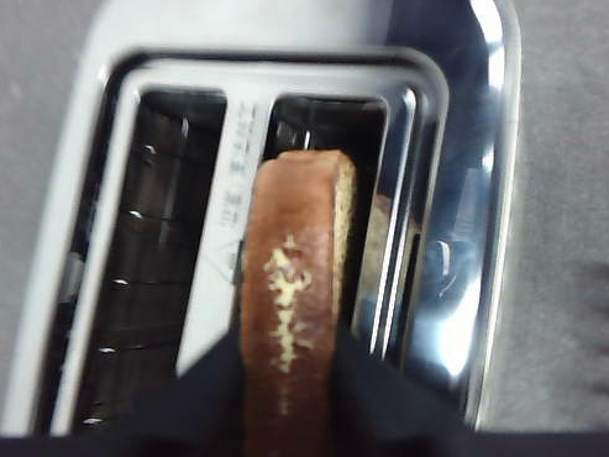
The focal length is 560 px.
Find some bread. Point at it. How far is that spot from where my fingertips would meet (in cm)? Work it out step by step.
Where the fingertips would meet: at (286, 326), depth ~ 13.3 cm
Bread: at (304, 190), depth ~ 10.8 cm
Forward = object depth - fingertip depth = 10.8 - 13.3 = -2.5 cm
Right of the fingertips ~ 0.3 cm
Down from the fingertips ~ -3.1 cm
Straight-line distance = sqrt(forward**2 + right**2 + down**2) = sqrt((-2.5)**2 + 0.3**2 + (-3.1)**2) = 4.0 cm
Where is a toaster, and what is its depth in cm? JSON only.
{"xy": [243, 46], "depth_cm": 18.6}
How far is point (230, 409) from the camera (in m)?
0.10
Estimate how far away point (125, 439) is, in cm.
6.2
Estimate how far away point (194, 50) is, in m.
0.19
